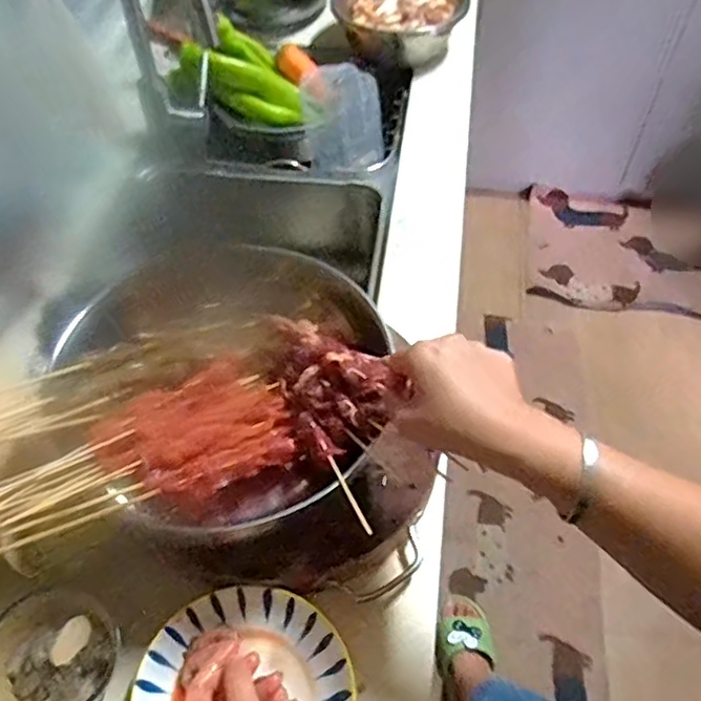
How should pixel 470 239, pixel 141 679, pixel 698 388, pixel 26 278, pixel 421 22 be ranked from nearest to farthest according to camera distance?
pixel 141 679, pixel 26 278, pixel 421 22, pixel 698 388, pixel 470 239

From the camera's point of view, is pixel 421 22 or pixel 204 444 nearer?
pixel 204 444

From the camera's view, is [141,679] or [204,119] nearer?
[141,679]

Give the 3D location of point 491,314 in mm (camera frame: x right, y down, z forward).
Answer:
(376, -94, 1794)

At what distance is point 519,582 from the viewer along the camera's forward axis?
4.453ft

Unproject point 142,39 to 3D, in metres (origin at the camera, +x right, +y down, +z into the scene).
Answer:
(-0.273, -0.405, 0.877)

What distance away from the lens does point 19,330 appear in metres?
0.749

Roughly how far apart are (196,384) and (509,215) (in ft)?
4.965

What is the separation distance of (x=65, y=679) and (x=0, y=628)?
7.1 centimetres

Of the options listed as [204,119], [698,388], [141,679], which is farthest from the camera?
[698,388]

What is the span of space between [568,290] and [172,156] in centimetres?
123.0

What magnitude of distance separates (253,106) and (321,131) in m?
0.112

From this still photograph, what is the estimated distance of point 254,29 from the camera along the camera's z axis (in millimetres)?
1076

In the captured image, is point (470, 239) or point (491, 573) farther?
point (470, 239)

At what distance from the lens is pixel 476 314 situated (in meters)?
1.782

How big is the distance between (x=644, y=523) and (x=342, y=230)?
26.99 inches

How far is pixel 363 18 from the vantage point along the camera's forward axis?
110.5cm

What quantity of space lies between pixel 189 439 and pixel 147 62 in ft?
1.952

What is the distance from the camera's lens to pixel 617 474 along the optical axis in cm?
40.5

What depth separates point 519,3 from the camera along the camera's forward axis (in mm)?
1902

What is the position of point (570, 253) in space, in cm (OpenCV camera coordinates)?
(62.2, -27.2, 192.6)

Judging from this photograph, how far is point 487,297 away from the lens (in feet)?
5.950

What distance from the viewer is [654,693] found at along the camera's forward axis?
4.000ft
